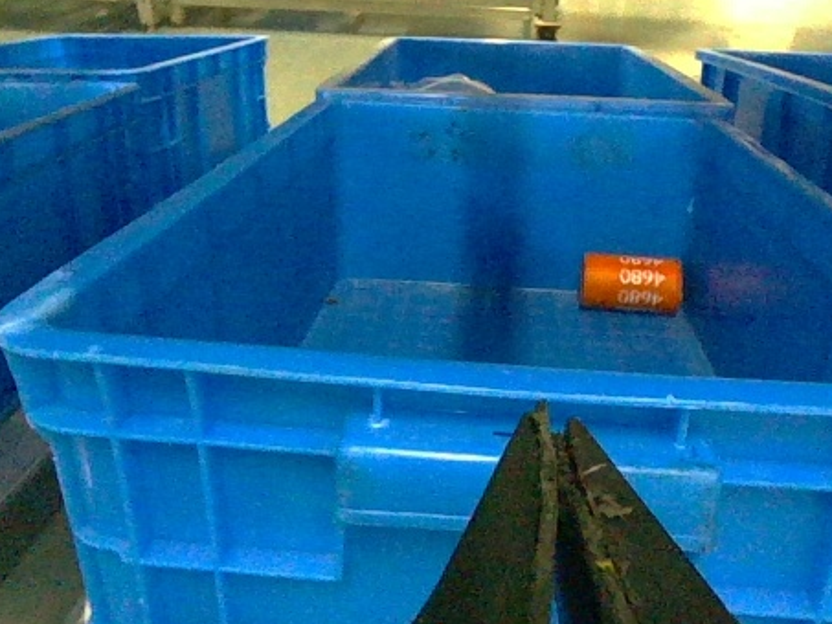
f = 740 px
Facing the same way as the lens, would the blue bin at (x=816, y=111) be off to your left or right?
Answer: Right.
If a divider were set up midway between the blue block at (x=202, y=96) and the orange cap at (x=619, y=281), which compartment would the blue block at (x=202, y=96) end up in, from the camera's view: left or right?
Answer: Left.
Dragging the orange cap at (x=619, y=281) to the left in the image: toward the centre or away from the centre?
Answer: Toward the centre.
